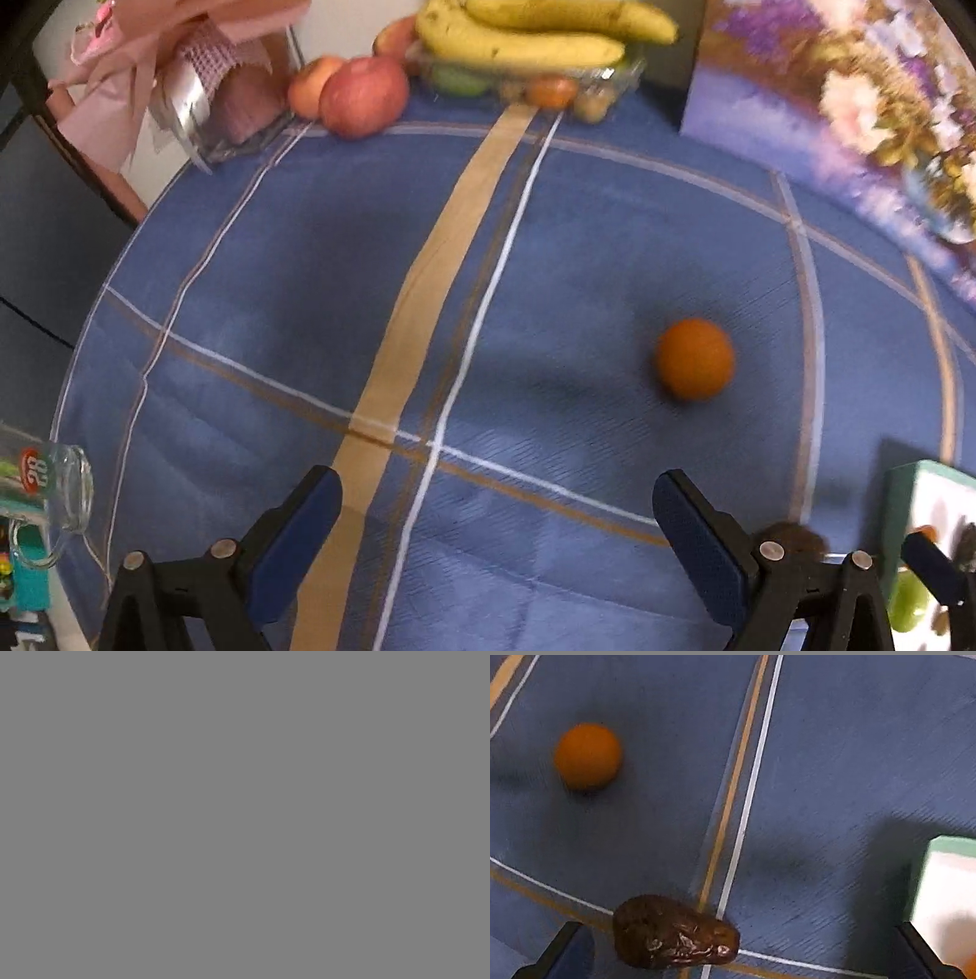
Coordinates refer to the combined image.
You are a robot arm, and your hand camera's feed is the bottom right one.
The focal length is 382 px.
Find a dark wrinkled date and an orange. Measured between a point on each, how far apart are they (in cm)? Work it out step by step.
Dark wrinkled date: pixel (674, 932), depth ~ 15.0 cm
Orange: pixel (587, 756), depth ~ 19.1 cm
Difference in the image plane ~ 9.7 cm
Depth difference = 19.1 - 15.0 = 4.1 cm
Total distance = sqrt(difference in the image plane**2 + depth difference**2) = sqrt(9.7**2 + 4.1**2) = 10.5 cm
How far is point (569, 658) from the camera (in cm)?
26.4
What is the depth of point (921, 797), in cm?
18.3
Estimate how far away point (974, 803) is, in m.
0.176
